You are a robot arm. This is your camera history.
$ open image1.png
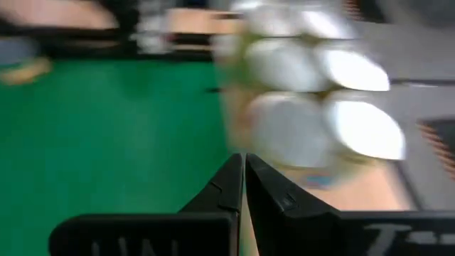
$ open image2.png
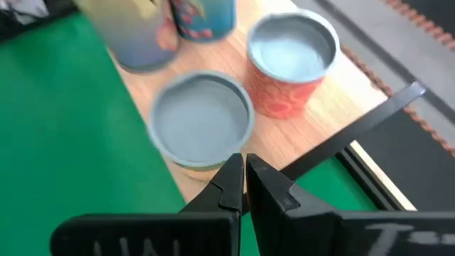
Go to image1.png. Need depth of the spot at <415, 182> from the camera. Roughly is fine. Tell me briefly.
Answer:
Somewhere near 1.41 meters.
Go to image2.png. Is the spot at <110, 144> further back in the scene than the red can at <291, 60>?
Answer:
Yes.
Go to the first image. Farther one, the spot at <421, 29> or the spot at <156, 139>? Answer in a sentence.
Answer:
The spot at <421, 29> sits farther back.
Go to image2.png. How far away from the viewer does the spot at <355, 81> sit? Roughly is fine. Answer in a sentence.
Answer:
The spot at <355, 81> sits about 0.21 meters away.
